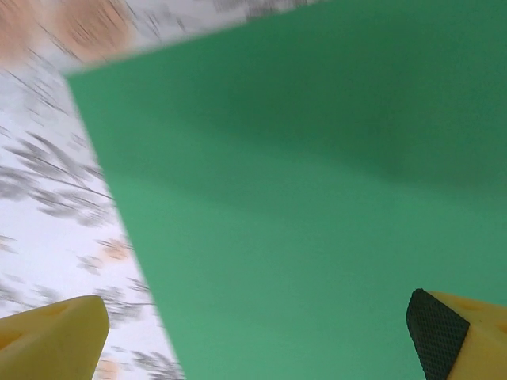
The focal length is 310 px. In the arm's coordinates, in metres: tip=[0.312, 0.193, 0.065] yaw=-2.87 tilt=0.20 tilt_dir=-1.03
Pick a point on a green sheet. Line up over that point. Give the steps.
Green sheet: pixel (303, 161)
Going straight down, the gripper lands at: (263, 239)
Error right in the picture: about 0.017 m
Error up in the picture: about 0.037 m
Picture right, in the arm's axes = (cos(yaw), sin(yaw)) = (cos(-2.87), sin(-2.87)) = (-0.963, -0.268)
Picture up, in the arm's axes = (-sin(yaw), cos(yaw)) = (0.268, -0.963)
Move = error right * picture right + error up * picture up = 0.017 * (-0.963, -0.268) + 0.037 * (0.268, -0.963) = (-0.006, -0.040) m
Target = tip + move = (0.312, 0.193) + (-0.006, -0.040) = (0.306, 0.153) m
Length of the move = sqrt((-0.006)^2 + (-0.040)^2) = 0.040 m
Lined up to begin with (within 0.02 m)? 0.040 >= 0.02, so no
